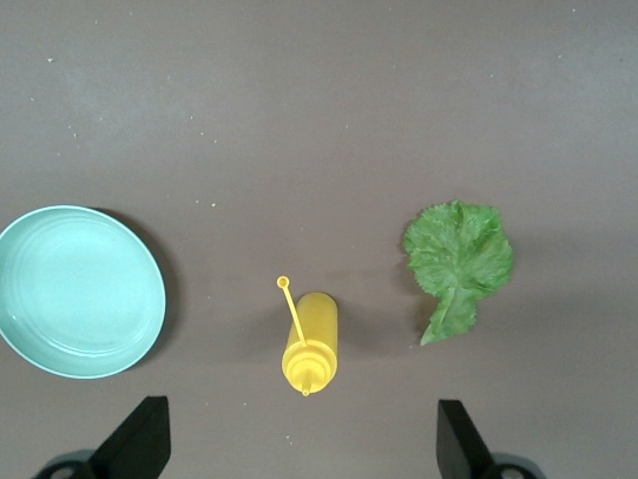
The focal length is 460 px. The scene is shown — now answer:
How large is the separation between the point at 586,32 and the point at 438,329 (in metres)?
0.351

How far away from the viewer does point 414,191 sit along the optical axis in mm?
497

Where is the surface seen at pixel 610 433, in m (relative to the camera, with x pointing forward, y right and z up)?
(0.539, 0.358, -0.239)

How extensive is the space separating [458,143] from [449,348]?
9.29 inches

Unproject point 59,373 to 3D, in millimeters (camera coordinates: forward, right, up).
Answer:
(525, -294, -152)

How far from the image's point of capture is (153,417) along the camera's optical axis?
0.453 ft

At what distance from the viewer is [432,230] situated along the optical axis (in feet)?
1.626

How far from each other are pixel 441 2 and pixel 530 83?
124 millimetres

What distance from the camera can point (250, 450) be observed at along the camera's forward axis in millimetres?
565

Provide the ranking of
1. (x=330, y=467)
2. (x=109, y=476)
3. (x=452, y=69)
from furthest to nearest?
1. (x=330, y=467)
2. (x=452, y=69)
3. (x=109, y=476)

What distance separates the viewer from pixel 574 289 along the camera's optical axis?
0.509m

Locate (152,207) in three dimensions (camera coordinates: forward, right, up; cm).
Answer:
(51.2, -18.3, 3.6)

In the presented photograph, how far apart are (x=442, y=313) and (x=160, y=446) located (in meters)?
0.406

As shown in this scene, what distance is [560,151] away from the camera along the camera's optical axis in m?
0.482

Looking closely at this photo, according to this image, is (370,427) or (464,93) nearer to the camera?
(464,93)

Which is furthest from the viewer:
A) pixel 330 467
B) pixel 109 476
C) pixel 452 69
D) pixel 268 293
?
pixel 330 467

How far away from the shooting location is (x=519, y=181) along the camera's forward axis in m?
0.490

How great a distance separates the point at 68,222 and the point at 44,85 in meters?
0.146

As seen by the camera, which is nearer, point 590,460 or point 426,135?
point 426,135

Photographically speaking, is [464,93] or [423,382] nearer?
[464,93]

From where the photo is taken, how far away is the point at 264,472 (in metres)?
0.570

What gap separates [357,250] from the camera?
0.512 metres

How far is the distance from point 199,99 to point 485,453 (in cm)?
45.8
